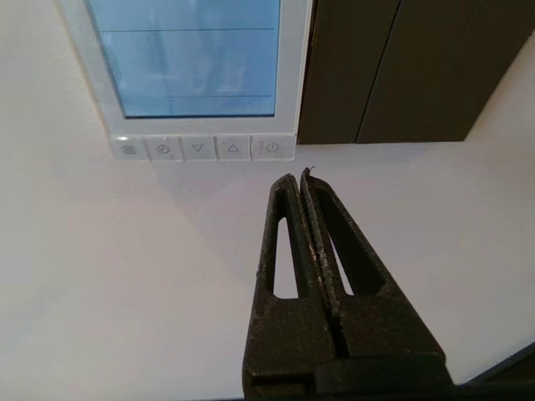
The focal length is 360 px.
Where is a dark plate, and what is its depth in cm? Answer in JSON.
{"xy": [363, 73], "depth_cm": 14.3}
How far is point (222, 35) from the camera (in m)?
0.126
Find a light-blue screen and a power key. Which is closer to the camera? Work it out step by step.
Light-blue screen: pixel (190, 55), depth ~ 13.2 cm
Power key: pixel (272, 148), depth ~ 16.4 cm
Depths: 13.2 < 16.4
Answer: light-blue screen
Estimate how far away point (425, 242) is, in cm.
25.9
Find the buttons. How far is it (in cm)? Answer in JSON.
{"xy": [204, 148], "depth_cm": 16.5}
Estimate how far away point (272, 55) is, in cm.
13.1
